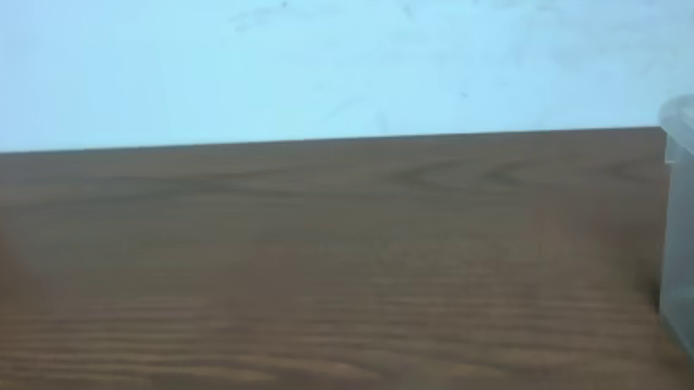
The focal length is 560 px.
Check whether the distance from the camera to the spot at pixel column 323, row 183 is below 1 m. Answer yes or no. yes
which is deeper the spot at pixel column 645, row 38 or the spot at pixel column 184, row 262 spot at pixel column 645, row 38
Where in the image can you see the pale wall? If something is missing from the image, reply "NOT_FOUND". column 377, row 17
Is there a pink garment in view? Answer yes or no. no
